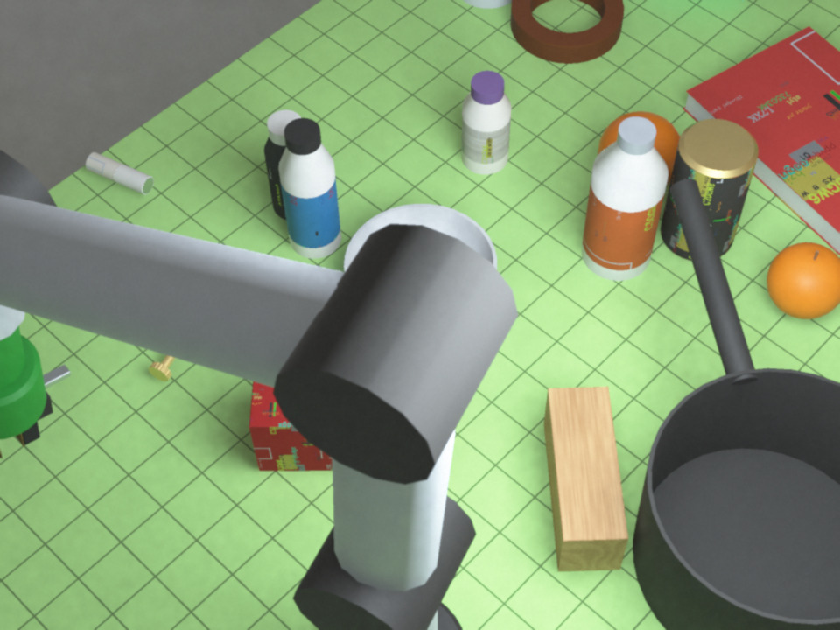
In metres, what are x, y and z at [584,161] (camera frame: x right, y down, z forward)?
(0.155, -0.145, 1.266)

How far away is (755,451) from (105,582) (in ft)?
1.719

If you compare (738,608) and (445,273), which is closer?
(445,273)

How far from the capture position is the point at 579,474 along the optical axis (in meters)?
1.012

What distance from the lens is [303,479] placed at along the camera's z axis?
1075mm

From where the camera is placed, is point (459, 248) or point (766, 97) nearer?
point (459, 248)

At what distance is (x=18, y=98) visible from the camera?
2.228 metres

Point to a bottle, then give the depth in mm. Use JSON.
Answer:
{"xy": [309, 191], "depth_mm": 1127}

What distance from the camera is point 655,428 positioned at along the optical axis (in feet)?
3.603

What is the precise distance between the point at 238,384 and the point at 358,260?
527 millimetres

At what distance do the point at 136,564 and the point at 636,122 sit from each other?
52.7cm

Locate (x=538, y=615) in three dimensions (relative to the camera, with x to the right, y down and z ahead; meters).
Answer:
(0.089, 0.226, 1.007)

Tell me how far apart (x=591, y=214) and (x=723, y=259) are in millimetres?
142

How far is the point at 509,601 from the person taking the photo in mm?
1014

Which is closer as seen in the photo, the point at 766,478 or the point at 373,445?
the point at 373,445

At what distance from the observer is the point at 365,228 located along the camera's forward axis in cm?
117.3

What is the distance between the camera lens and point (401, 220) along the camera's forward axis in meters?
1.190

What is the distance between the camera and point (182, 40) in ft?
7.551
